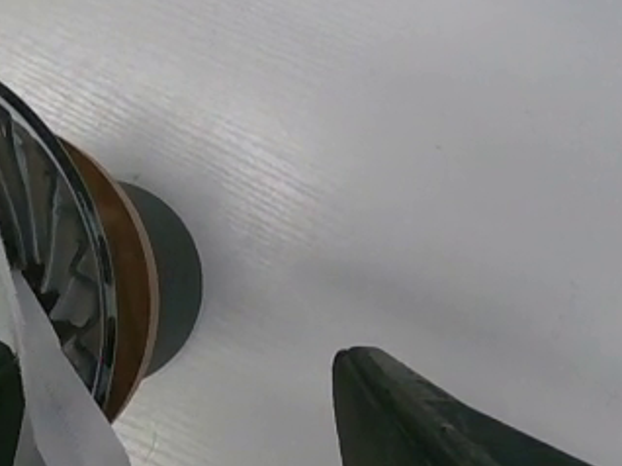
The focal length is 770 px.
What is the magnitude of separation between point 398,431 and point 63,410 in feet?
0.171

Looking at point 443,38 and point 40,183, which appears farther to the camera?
point 443,38

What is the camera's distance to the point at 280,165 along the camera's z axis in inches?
13.13

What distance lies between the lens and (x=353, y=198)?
333 mm

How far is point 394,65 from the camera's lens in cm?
33.5

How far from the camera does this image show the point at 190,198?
0.333 m

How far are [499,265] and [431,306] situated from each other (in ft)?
0.107

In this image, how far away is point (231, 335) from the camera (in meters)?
0.331

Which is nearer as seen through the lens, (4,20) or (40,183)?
(40,183)

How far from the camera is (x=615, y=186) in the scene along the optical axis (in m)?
0.335

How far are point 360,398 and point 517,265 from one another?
0.716 feet

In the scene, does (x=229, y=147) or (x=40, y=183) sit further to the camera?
(x=229, y=147)

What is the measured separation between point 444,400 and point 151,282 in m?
0.104

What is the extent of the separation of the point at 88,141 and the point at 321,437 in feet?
0.538

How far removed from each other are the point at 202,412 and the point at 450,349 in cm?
10.9

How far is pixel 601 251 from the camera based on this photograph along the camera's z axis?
1.097 ft

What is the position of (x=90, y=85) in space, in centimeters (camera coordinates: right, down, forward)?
(-9.8, -6.6, 33.4)

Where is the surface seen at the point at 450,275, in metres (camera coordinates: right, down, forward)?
(0.057, 0.018, 0.333)

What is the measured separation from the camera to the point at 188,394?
33.0cm

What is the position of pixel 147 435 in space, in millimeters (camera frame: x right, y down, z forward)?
(-72, 89, 329)

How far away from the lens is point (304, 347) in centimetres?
33.1
